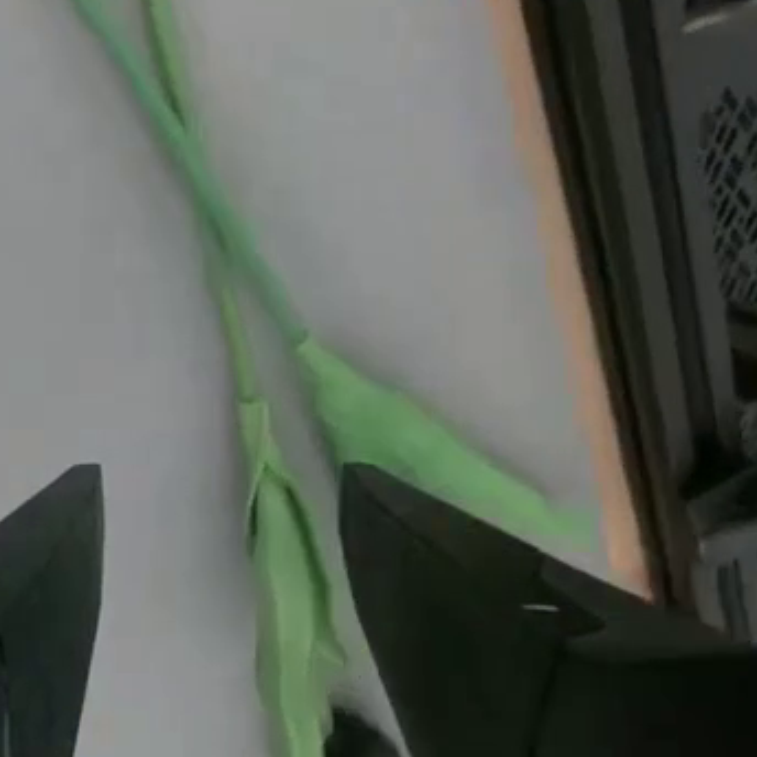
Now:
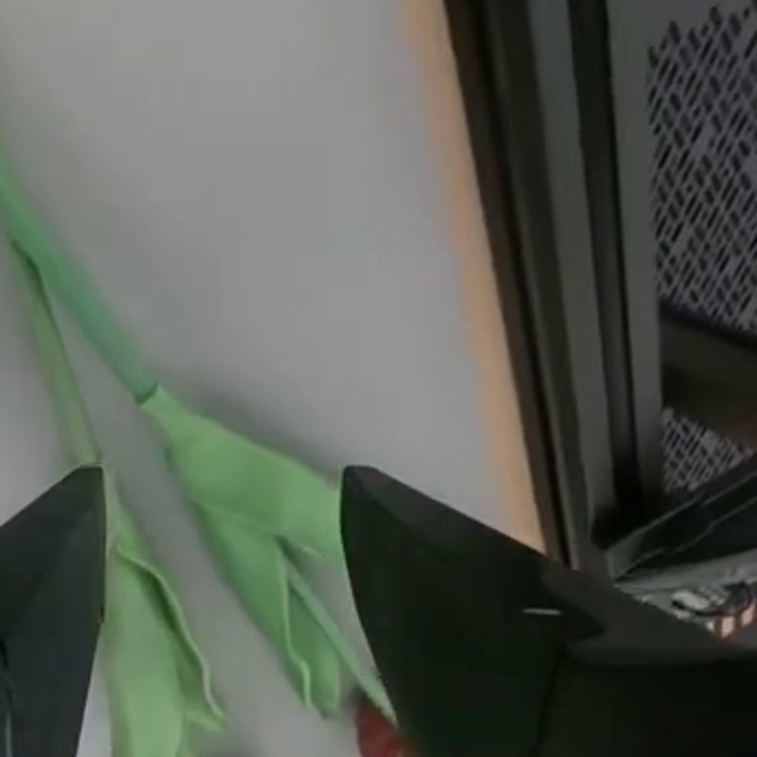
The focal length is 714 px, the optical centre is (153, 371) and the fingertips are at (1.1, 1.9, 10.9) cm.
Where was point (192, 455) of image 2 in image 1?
[327, 396]
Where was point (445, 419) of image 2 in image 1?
[539, 377]
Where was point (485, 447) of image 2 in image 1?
[573, 405]
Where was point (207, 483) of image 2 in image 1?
[338, 421]
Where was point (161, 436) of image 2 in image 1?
[307, 376]
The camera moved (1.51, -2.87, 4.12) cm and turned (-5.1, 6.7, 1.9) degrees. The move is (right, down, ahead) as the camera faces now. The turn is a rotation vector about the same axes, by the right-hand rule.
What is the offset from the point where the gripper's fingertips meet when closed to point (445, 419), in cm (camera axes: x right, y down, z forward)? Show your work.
In image 1: (539, 377)
Lens distortion: small
Corrected for the turn = (539, 377) rotated by (5.1, -6.7, -1.9) degrees = (437, 304)
Parallax in y = 304 - 419 = -115 px
Pixels from centre = 304 - 371 = -67 px
Depth = (focal length * move down - pixels from centre * move ahead) / parallax = (714 * (-2.87) - (-67) * 4.12) / (-115) = (-2049.18 - (-276.04)) / (-115) = -1773.14 / (-115) = 15.4 cm
Right of the camera = (x - centre x) * depth / focal length = (445 - 153) * 15.4 / 714 = 6.3 cm
Down from the camera = (y - centre y) * depth / focal length = (419 - 371) * 15.4 / 714 = 1.0 cm
Offset = (right, down, depth) - fingertips = (6.3, 1.0, 15.4) - (1.1, 1.9, 10.9) = (5.2, -0.9, 4.5) cm
If I closed now, would that point be between the fingertips? no
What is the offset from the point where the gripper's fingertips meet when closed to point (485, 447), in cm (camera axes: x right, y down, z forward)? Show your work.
In image 1: (573, 405)
Lens distortion: small
Corrected for the turn = (573, 405) rotated by (5.1, -6.7, -1.9) degrees = (467, 329)
Parallax in y = 329 - 447 = -118 px
Pixels from centre = 329 - 371 = -42 px
Depth = (focal length * move down - pixels from centre * move ahead) / parallax = (714 * (-2.87) - (-42) * 4.12) / (-118) = (-2049.18 - (-173.04)) / (-118) = -1876.14 / (-118) = 15.9 cm
Right of the camera = (x - centre x) * depth / focal length = (485 - 153) * 15.9 / 714 = 7.4 cm
Down from the camera = (y - centre y) * depth / focal length = (447 - 371) * 15.9 / 714 = 1.7 cm
Offset = (right, down, depth) - fingertips = (7.4, 1.7, 15.9) - (1.1, 1.9, 10.9) = (6.3, -0.2, 5.0) cm
If I closed now, would that point be between the fingertips? no
